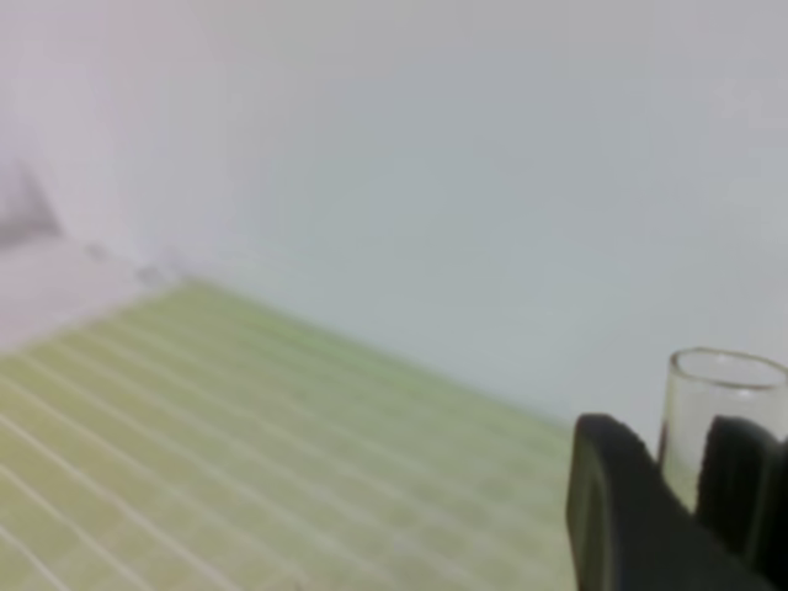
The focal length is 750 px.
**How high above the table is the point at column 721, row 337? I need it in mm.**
138 mm

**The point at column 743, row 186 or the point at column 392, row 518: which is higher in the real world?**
the point at column 743, row 186

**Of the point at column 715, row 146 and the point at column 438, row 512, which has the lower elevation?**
the point at column 438, row 512

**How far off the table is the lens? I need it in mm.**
408 mm

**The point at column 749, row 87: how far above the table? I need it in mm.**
333 mm

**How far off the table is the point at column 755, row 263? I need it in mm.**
206 mm

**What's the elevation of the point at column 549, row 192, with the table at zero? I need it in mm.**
231 mm

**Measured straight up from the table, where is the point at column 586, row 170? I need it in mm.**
256 mm

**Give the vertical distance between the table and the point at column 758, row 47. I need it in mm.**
360 mm

